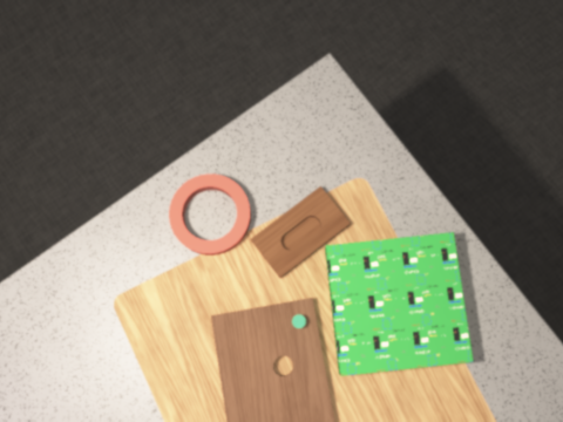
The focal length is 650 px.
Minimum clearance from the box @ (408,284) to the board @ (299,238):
0.5 centimetres
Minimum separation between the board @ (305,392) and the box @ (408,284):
1.7 centimetres
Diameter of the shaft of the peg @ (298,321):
1.8 centimetres
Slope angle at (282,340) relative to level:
0 deg
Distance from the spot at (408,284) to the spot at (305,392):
19.7 centimetres
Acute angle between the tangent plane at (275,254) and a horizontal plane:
0 deg
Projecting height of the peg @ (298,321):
1.5 centimetres
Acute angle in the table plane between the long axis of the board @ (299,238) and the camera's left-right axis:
37 deg
